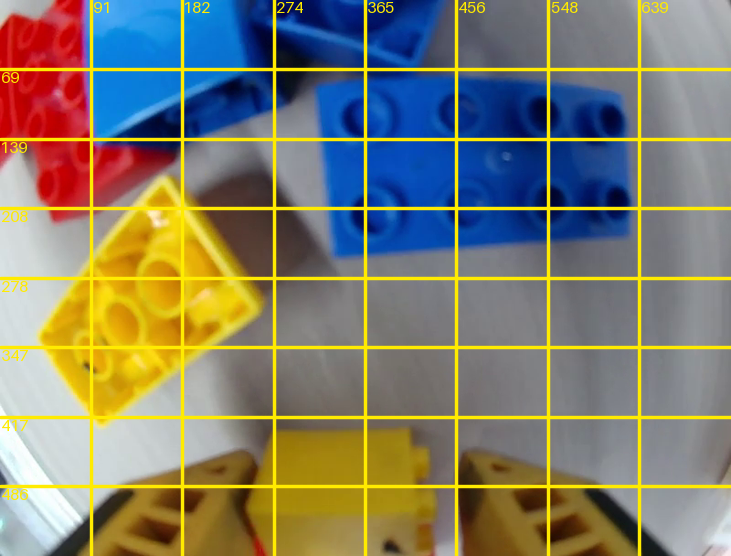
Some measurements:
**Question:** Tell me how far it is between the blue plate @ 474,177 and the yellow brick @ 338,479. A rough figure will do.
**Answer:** about 7 cm

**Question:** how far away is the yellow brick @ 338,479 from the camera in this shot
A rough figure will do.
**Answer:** about 8 cm

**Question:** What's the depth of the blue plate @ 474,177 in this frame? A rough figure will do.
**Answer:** about 6 cm

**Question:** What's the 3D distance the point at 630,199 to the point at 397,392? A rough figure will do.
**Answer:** about 7 cm

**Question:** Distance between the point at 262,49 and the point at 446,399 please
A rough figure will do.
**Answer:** about 9 cm

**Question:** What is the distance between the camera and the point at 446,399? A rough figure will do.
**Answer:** about 10 cm

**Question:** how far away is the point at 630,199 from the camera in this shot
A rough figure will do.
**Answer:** about 6 cm

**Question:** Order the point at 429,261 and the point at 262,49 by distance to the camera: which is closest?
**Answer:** the point at 262,49

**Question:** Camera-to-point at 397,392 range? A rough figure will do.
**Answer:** about 10 cm

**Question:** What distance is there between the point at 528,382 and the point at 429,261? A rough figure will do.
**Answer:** about 4 cm

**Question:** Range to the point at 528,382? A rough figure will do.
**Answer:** about 9 cm

